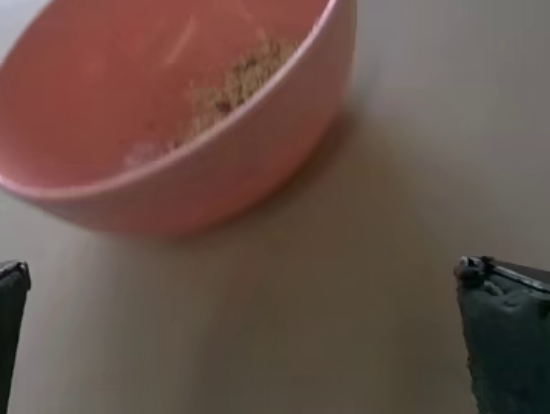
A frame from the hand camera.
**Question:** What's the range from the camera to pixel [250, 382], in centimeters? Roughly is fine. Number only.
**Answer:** 16

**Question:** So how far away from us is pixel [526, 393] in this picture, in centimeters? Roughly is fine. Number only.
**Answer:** 8

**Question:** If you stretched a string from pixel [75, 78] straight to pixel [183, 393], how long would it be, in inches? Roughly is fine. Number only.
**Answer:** 5

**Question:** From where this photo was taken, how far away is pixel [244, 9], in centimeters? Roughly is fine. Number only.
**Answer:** 22

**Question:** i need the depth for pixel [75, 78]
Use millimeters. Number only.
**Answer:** 224

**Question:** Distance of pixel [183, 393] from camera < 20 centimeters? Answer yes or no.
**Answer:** Yes.

